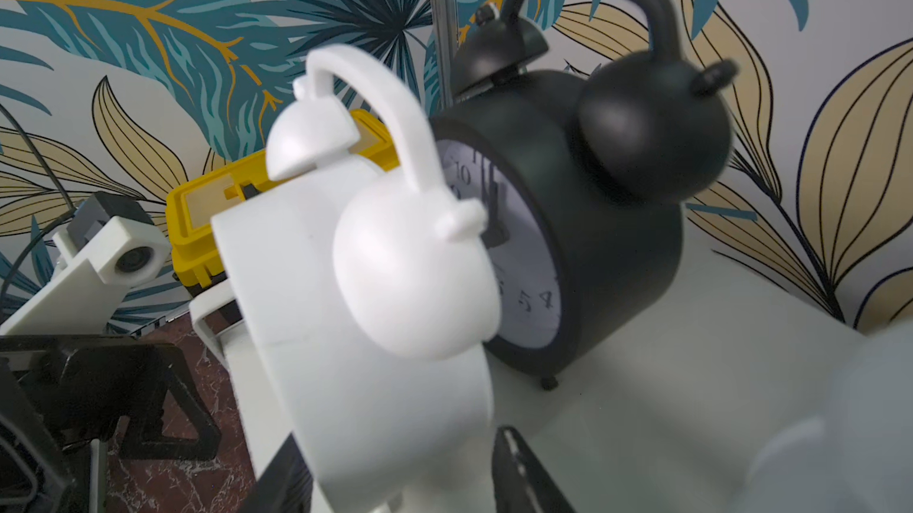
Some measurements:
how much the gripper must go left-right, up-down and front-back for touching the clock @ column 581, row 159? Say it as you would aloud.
right: four centimetres; up: six centimetres; forward: three centimetres
